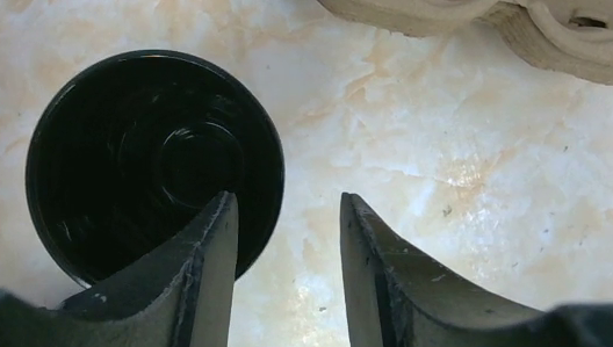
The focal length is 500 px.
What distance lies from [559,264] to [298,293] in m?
0.169

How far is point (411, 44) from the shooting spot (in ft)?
1.037

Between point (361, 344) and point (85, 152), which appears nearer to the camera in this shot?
point (361, 344)

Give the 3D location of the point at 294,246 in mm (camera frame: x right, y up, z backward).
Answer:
(-8, -46, -323)

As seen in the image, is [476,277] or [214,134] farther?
[476,277]

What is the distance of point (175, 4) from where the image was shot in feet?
1.002

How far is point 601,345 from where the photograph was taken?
3.3cm

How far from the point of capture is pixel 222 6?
307 mm

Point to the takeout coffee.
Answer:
(136,147)

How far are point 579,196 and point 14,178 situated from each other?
0.361m

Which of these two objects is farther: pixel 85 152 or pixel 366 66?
pixel 366 66

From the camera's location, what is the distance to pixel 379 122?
0.319 m

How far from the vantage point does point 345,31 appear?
1.027ft

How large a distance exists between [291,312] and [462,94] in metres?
0.177

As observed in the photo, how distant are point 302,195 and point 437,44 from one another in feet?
0.421

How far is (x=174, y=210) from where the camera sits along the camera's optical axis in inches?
10.83

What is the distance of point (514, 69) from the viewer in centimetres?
32.1

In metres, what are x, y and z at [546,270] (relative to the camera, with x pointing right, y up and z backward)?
(0.155, -0.063, -0.333)
